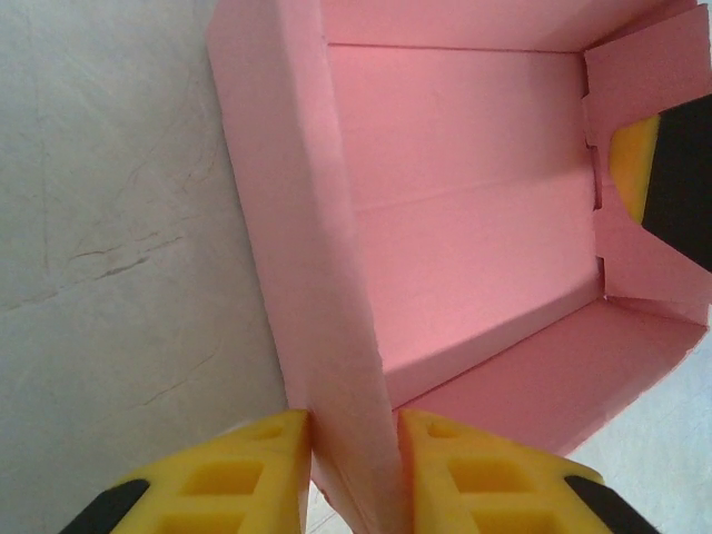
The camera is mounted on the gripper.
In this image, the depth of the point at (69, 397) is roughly 3.2 in.
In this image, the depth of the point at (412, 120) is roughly 4.8 in.
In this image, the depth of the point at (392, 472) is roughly 2.9 in.
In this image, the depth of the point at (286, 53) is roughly 2.5 in.
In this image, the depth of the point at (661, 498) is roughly 8.9 in.
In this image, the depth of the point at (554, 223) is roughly 6.5 in.
